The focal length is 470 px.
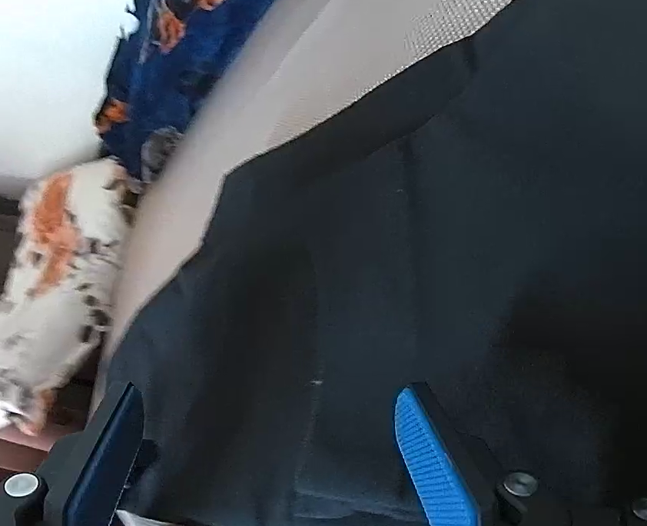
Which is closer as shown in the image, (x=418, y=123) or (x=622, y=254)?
(x=622, y=254)

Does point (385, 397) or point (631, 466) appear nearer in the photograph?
point (631, 466)

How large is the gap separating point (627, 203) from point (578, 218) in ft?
0.048

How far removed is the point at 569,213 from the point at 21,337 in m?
0.792

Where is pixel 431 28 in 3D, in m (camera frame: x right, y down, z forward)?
(0.055, -0.112, 0.203)

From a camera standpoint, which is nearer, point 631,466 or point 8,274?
point 631,466

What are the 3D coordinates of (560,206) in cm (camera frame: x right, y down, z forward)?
(6.4, -1.5, 11.4)

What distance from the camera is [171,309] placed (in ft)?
1.137

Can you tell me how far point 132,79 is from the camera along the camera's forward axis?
0.649m

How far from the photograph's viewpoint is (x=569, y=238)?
110mm

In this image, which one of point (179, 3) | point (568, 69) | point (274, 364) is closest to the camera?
point (568, 69)

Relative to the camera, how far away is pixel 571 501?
0.088m

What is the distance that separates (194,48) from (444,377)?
54.8cm

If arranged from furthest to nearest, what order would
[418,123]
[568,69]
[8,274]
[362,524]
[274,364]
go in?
1. [8,274]
2. [274,364]
3. [418,123]
4. [362,524]
5. [568,69]

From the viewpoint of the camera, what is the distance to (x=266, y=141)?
352 millimetres

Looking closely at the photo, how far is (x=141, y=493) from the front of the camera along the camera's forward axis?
1.059 feet

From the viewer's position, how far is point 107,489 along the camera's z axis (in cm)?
7.9

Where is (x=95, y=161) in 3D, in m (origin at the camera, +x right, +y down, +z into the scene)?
(-0.525, -0.241, 0.986)

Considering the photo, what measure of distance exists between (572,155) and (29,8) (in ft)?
2.848

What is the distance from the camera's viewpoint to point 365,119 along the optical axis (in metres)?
0.209

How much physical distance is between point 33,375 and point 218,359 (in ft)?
1.743

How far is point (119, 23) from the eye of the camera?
67.5 cm

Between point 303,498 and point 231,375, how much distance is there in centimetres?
10.1
